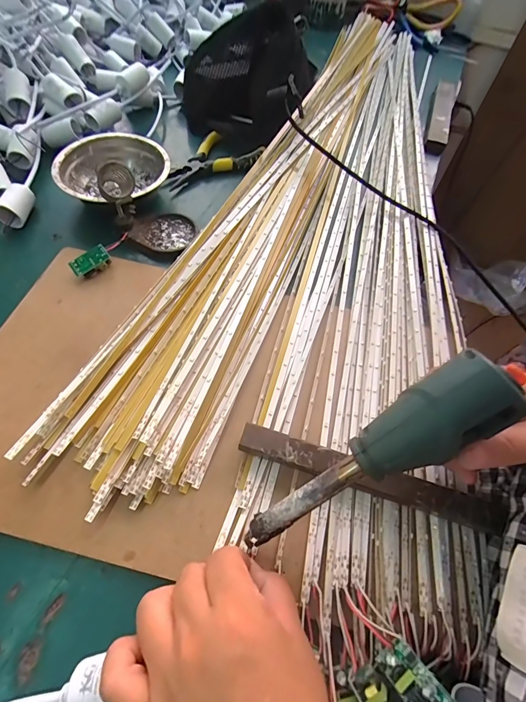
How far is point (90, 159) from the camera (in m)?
0.402
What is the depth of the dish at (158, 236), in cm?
39.7
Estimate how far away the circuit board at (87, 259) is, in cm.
35.9
